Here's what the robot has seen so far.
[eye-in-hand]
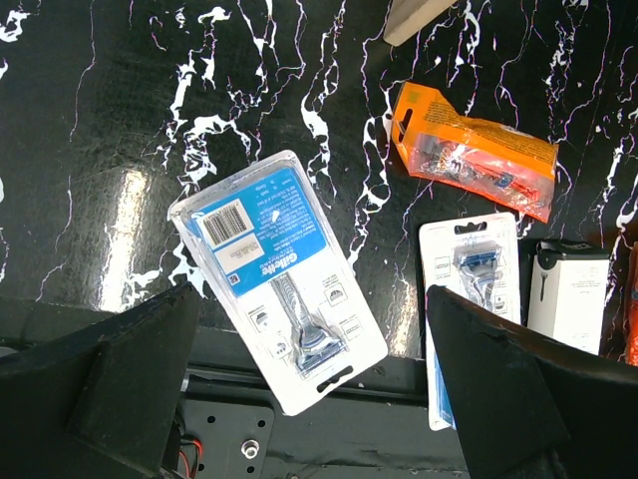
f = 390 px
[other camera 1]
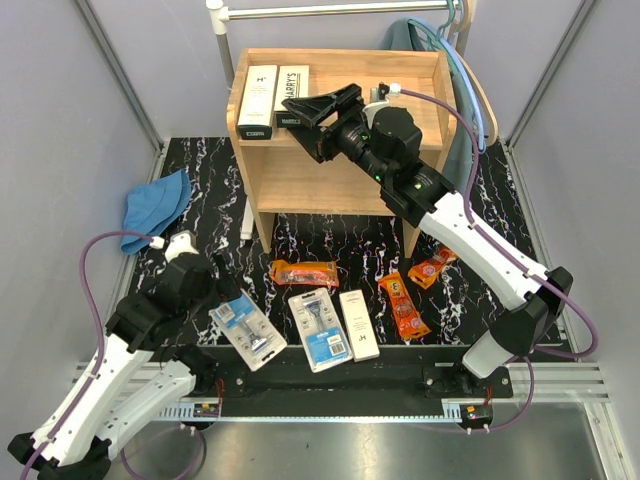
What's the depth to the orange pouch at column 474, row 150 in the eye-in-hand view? 315 millimetres
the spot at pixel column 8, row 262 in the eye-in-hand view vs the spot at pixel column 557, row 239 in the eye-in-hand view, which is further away the spot at pixel column 557, row 239 in the eye-in-hand view
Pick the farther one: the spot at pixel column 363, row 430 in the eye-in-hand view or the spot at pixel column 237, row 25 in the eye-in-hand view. the spot at pixel column 363, row 430 in the eye-in-hand view
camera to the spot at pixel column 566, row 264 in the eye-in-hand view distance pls 346 millimetres
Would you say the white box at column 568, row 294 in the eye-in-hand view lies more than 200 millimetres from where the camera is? yes
